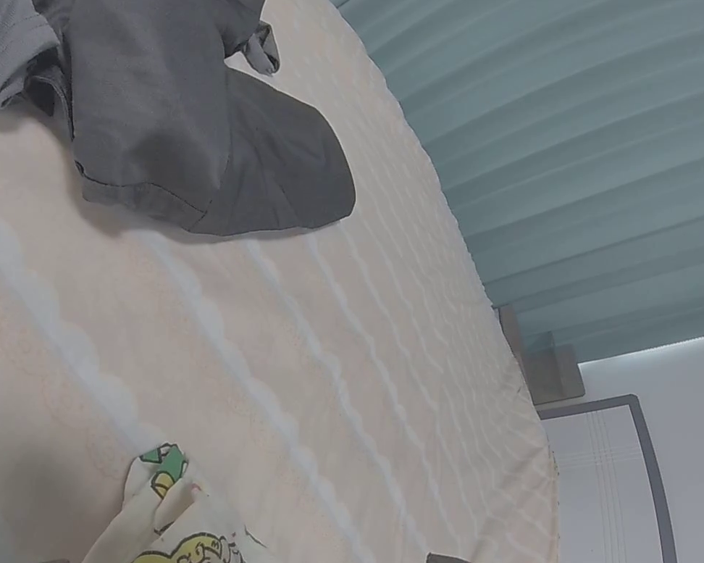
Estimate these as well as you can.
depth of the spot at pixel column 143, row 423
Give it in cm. 14.2
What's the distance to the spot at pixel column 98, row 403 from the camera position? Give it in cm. 12.8
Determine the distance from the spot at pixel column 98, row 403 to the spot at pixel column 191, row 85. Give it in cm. 15.5
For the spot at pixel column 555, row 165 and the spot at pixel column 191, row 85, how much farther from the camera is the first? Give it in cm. 121.9
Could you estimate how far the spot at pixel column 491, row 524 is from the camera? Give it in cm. 57.8
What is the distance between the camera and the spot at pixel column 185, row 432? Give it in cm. 15.7
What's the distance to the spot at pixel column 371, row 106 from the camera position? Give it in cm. 79.2
